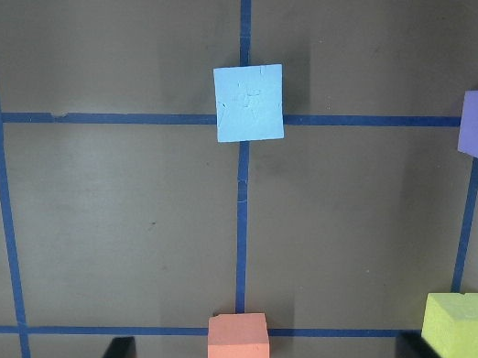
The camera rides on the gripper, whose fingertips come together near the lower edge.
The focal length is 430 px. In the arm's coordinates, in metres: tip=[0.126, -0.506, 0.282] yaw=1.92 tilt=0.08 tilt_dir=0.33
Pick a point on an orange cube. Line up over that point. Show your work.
Orange cube: pixel (239, 351)
Where the gripper would land: (244, 193)
Error right in the image: about -0.008 m
Error up in the image: about -0.147 m
Image right, in the arm's axes = (cos(yaw), sin(yaw)) = (cos(1.92), sin(1.92)) = (-0.342, 0.940)
Image up, in the arm's axes = (-sin(yaw), cos(yaw)) = (-0.940, -0.342)
Move = error right * image right + error up * image up = -0.008 * (-0.342, 0.940) + (-0.147) * (-0.940, -0.342) = (0.141, 0.043) m
Goal = tip + move = (0.126, -0.506) + (0.141, 0.043) = (0.267, -0.463) m
Distance to move = sqrt(0.141^2 + 0.043^2) = 0.147 m
Lined up already (within 0.02 m)? 0.147 >= 0.02, so no
